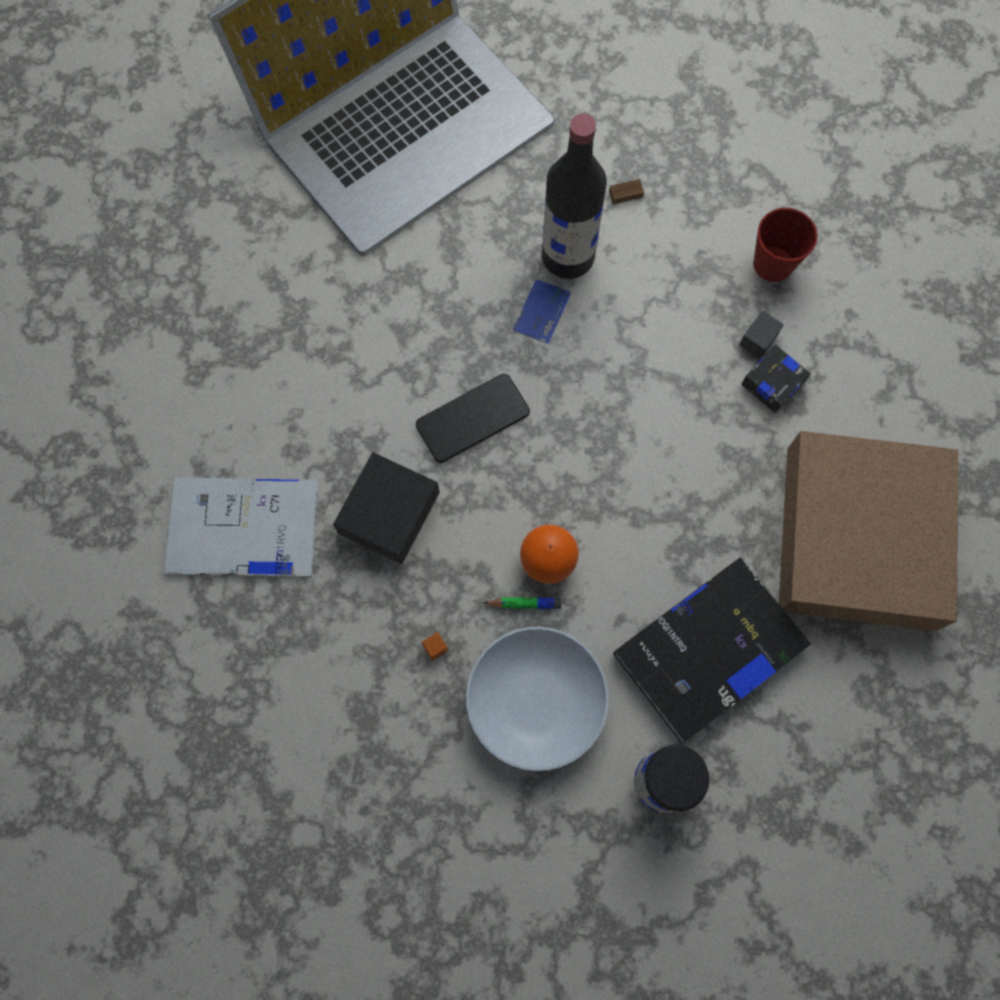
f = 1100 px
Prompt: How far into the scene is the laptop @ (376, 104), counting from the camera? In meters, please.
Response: 1.61m

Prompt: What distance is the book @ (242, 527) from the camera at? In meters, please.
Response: 1.43m

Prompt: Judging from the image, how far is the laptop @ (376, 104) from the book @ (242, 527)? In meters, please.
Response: 0.66m

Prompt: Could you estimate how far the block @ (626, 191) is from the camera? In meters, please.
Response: 1.56m

